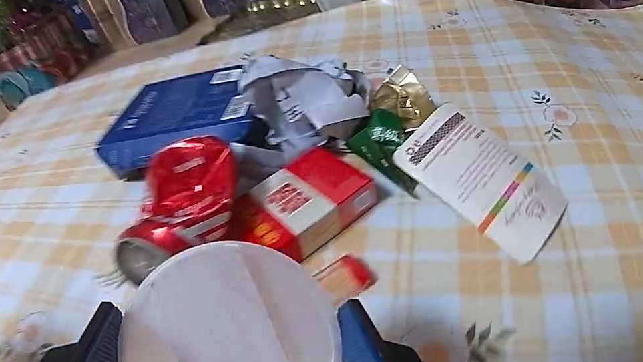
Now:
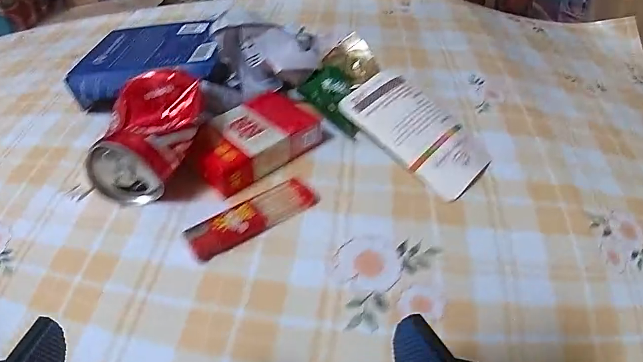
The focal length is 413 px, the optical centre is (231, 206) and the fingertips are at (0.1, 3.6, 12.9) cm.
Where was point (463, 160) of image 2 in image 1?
[536, 211]
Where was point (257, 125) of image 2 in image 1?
[301, 194]
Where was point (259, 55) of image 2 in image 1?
[297, 106]
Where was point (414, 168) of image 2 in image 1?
[483, 228]
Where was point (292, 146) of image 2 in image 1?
[341, 215]
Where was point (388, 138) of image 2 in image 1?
[452, 194]
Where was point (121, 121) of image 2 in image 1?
[153, 199]
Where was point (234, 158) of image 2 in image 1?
[276, 239]
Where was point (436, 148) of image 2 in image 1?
[506, 200]
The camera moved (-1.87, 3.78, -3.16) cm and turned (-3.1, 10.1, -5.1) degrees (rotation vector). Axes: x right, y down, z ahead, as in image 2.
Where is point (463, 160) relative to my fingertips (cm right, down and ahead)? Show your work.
In image 1: (536, 211)
Lens distortion: too large to triangulate
Depth by eye ≈ 25.3 cm
Right of the camera ≈ 16.1 cm
Down from the camera ≈ -3.2 cm
Offset = (right, down, depth) - fingertips = (16.1, -3.2, 25.3) - (0.1, 3.6, 12.9) = (16.0, -6.8, 12.4) cm
Would closing now pinch that exact spot? no
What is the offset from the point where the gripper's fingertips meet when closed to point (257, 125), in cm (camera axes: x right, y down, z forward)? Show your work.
In image 1: (301, 194)
Lens distortion: small
Without the rotation = (301, 194) rotated by (3.1, -10.1, 5.1) degrees = (229, 175)
Disparity in y = 175 - 125 = 50 px
Pixels from centre = 175 - 206 = -31 px
Depth = (focal length * move down - pixels from centre * move ahead) / disparity = (413 * 3.78 - (-31) * (-3.16)) / 50 = (1561.14 - 97.96) / 50 = 1463.18 / 50 = 29.3 cm
Right of the camera = (x - centre x) * depth / focal length = (257 - 231) * 29.3 / 413 = 1.8 cm
Down from the camera = (y - centre y) * depth / focal length = (125 - 206) * 29.3 / 413 = -5.7 cm
Offset = (right, down, depth) - fingertips = (1.8, -5.7, 29.3) - (0.1, 3.6, 12.9) = (1.7, -9.3, 16.4) cm
Would closing now pinch that exact spot? no
